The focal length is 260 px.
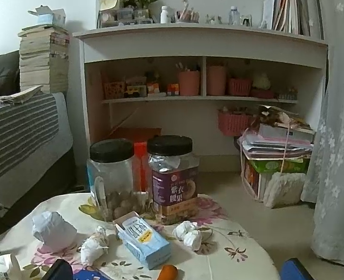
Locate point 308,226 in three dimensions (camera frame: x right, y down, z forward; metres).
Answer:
(0.562, 0.329, 0.890)

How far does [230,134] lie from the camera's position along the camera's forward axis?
127.3cm

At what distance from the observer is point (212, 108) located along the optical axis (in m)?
1.409

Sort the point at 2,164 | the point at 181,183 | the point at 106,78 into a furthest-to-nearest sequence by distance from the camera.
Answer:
the point at 106,78
the point at 2,164
the point at 181,183

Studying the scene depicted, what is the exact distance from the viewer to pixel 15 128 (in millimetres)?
787

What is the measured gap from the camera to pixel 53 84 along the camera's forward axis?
112.5cm

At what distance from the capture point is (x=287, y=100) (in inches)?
47.60

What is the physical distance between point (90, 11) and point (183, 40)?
2.098 ft

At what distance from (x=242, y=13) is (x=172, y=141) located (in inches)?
44.02

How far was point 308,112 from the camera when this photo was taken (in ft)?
3.618

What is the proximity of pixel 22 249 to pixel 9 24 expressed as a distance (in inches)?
52.34

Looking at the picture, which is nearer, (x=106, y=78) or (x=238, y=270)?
(x=238, y=270)

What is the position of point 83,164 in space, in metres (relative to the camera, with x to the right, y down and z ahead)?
(-0.505, 0.126, 1.397)

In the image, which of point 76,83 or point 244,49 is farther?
point 76,83

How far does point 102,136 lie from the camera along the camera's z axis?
47.85 inches

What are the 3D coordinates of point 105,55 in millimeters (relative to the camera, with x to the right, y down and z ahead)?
(-250, -332, 929)

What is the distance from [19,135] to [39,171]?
19.2 centimetres

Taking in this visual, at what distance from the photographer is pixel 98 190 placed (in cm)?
51.7

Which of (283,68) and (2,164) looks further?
(283,68)

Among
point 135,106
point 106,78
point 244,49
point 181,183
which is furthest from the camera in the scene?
point 135,106

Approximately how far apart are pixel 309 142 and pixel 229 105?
19.91 inches

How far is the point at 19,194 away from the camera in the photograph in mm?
769

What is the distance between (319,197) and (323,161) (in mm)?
145
